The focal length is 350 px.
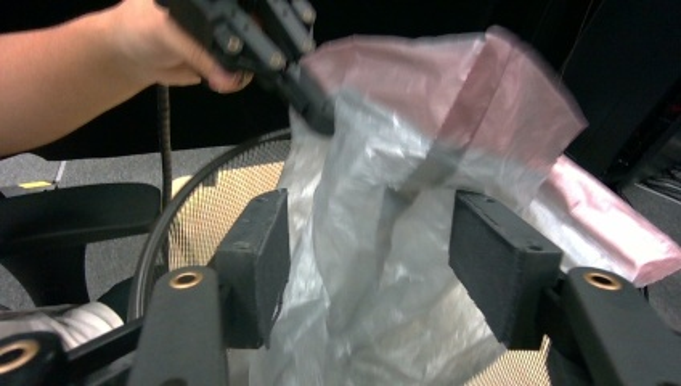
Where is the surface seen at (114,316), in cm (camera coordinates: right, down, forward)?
(-29.0, 15.9, 44.7)

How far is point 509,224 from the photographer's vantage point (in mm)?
83

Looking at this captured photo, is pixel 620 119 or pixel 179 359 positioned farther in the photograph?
pixel 620 119

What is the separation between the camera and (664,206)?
5.434 ft

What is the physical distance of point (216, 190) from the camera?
58.2 cm

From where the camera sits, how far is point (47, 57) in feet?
0.937

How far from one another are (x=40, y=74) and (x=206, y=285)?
0.340 meters

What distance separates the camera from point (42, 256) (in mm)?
446

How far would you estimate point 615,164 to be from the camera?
1.577 meters

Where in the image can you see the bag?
(378, 161)

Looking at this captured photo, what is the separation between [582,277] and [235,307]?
69 mm

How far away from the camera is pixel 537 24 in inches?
55.58

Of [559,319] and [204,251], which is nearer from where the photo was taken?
[559,319]

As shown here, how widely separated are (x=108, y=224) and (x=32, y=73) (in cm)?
19.3

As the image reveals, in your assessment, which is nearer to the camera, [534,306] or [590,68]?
[534,306]

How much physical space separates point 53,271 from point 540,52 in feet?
5.742

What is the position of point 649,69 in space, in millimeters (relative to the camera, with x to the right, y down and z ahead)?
(1133, -448, 1269)

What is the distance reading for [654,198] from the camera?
5.566 ft
